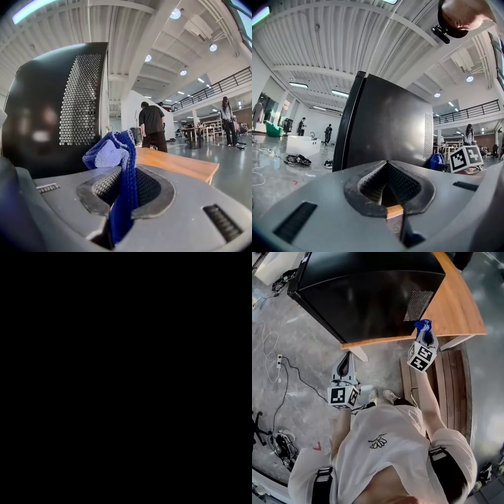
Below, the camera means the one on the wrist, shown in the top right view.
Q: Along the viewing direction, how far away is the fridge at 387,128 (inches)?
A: 9.1 inches
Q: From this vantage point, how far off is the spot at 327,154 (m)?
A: 2.845 meters
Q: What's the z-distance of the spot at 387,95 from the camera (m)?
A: 0.251 meters
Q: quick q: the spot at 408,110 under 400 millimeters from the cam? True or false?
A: True
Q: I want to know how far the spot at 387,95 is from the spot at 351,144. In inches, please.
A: 7.7 inches
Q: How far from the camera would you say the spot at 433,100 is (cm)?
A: 480.3 centimeters
